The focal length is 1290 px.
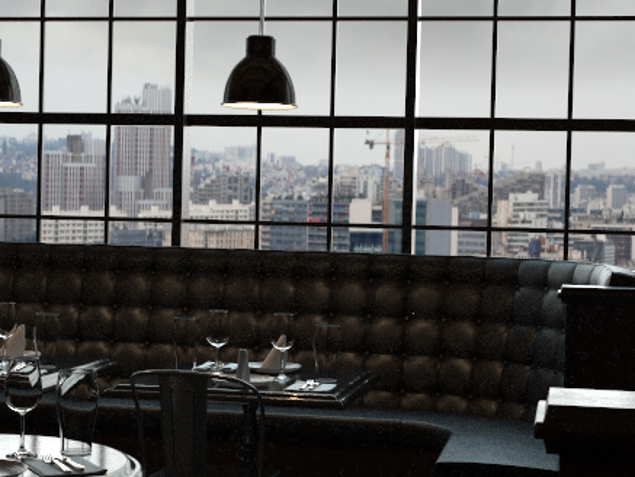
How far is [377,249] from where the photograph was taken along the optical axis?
6708 millimetres

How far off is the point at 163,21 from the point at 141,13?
13 cm

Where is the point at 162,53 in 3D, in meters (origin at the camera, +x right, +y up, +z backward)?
(-0.83, 0.99, -6.92)

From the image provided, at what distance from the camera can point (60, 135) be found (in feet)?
23.1

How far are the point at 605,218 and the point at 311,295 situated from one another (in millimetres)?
1560

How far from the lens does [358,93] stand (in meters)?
6.72

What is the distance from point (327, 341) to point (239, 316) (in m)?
1.50

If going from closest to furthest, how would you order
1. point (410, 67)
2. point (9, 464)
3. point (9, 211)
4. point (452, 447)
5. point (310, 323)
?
point (9, 464) → point (452, 447) → point (310, 323) → point (410, 67) → point (9, 211)

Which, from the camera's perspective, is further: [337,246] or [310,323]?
[337,246]

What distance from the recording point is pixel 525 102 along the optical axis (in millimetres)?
6555

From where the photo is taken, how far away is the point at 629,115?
6455 mm

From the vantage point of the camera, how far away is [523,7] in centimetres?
655

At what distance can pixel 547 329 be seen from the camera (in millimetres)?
5635

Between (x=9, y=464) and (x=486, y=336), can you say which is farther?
(x=486, y=336)

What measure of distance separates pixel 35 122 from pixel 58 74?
11.4 inches

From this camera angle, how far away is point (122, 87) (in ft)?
22.9

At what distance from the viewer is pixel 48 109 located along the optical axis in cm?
705

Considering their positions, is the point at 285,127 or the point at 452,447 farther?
the point at 285,127

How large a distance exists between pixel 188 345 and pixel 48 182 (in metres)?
2.40

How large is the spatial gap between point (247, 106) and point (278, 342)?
3.03ft

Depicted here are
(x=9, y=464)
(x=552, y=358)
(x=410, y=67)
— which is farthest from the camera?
(x=410, y=67)

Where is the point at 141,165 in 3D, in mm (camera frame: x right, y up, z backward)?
(-944, 394, -6948)

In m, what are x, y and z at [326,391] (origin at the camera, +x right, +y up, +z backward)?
(0.03, -0.54, -4.50)
